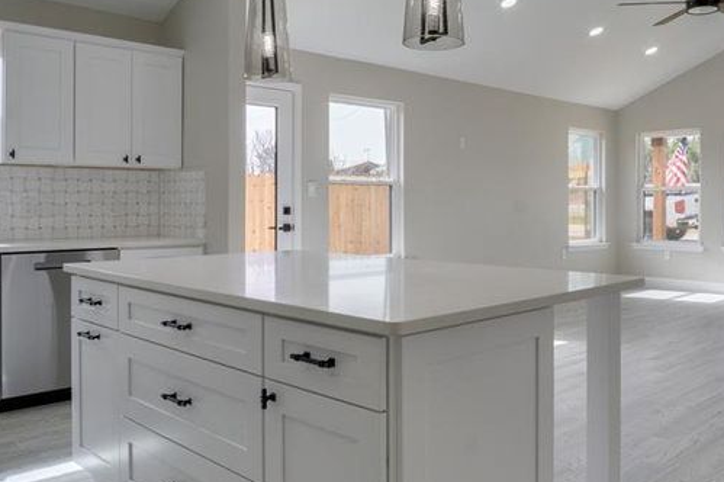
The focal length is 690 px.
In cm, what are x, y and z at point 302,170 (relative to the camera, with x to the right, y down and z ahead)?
(-47, -59, 585)

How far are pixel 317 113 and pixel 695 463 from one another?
410cm

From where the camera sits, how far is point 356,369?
164 cm

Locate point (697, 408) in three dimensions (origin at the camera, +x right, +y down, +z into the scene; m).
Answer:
(1.83, 0.92, 3.61)

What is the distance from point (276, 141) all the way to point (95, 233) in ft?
5.11

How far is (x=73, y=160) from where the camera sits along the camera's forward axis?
14.7ft

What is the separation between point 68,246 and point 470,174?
414cm

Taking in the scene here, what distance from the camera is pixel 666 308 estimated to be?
22.7 ft

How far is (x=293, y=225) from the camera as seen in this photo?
5.84 meters

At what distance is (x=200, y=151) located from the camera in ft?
15.3

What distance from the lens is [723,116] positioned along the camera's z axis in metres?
7.84

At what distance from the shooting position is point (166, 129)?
15.7ft

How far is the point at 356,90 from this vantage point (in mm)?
6185

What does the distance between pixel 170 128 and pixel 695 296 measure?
19.9ft

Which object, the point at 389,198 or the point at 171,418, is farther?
the point at 389,198

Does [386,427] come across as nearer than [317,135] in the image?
Yes

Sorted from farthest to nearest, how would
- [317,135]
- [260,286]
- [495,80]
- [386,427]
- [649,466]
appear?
[495,80], [317,135], [649,466], [260,286], [386,427]

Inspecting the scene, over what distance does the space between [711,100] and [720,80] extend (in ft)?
0.86

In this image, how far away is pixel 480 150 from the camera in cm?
726

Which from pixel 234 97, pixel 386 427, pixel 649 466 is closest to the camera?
pixel 386 427

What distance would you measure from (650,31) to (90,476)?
639cm

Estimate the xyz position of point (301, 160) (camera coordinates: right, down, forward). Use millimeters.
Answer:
(-482, -671, 5824)

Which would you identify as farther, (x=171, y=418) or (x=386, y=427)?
(x=171, y=418)
